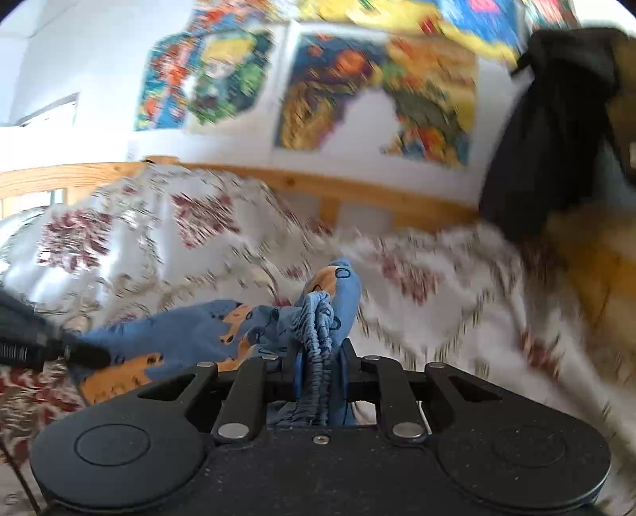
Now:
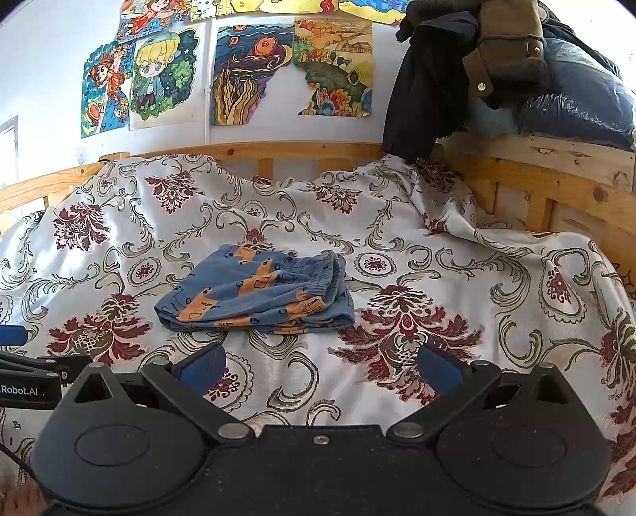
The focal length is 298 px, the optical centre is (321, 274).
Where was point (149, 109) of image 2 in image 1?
[208, 113]
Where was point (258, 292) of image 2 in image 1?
hidden
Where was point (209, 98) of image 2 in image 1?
[277, 113]
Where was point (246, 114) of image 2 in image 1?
[318, 138]
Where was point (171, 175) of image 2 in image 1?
[209, 197]
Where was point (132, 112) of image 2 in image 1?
[190, 113]
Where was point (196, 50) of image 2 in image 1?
[271, 55]
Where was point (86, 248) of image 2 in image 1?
[71, 270]
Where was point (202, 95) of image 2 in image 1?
[270, 108]
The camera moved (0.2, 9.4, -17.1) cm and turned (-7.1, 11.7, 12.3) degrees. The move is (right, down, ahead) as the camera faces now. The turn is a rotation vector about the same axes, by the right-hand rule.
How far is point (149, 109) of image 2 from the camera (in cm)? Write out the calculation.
Same point in image 1: (208, 113)
Lens distortion: too large to triangulate
Depth by eye ≈ 78.0 cm
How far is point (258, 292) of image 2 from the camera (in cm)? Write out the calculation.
Same point in image 1: hidden, so can't triangulate
Depth by eye ≈ 34.7 cm
